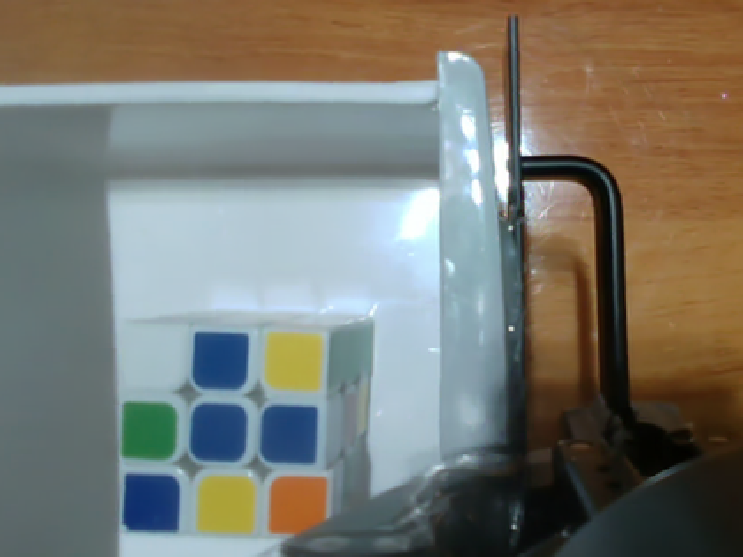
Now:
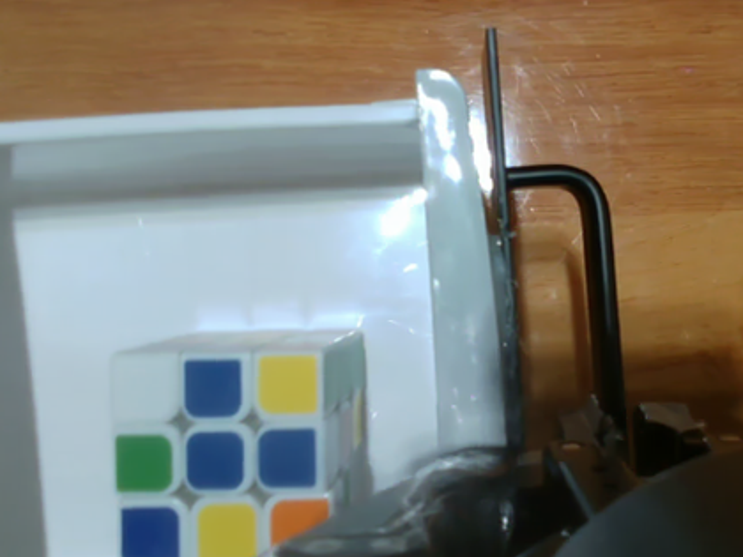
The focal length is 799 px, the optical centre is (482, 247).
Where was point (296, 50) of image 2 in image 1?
[373, 42]
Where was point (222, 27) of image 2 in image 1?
[302, 17]
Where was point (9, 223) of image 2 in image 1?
[104, 193]
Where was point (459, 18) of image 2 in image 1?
[534, 18]
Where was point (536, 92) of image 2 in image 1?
[606, 94]
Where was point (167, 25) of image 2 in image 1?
[249, 13]
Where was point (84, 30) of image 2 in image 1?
[168, 14]
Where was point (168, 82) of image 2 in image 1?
[248, 67]
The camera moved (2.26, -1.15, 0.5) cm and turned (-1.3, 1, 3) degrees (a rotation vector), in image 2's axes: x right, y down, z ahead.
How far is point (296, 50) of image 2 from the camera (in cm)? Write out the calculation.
Same point in image 1: (373, 42)
Lens distortion: small
With the camera's turn undone = (373, 42) rotated by (1.3, -1, -3) degrees = (347, 28)
Shift in x = 347 - 296 = 51 px
Pixels from centre = 347 - 482 = -135 px
Depth = (focal length · move right - pixels from centre · move ahead) / shift = (799 · 2.26 - (-135) · 0.5) / 51 = (1805.74 - (-67.5)) / 51 = 1873.24 / 51 = 36.7 cm
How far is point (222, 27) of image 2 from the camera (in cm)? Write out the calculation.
Same point in image 1: (302, 17)
Lens distortion: small
With the camera's turn undone = (302, 17) rotated by (1.3, -1, -3) degrees = (274, 6)
Shift in x = 274 - 222 = 52 px
Pixels from centre = 274 - 482 = -208 px
Depth = (focal length · move right - pixels from centre · move ahead) / shift = (799 · 2.26 - (-208) · 0.5) / 52 = (1805.74 - (-104)) / 52 = 1909.74 / 52 = 36.7 cm
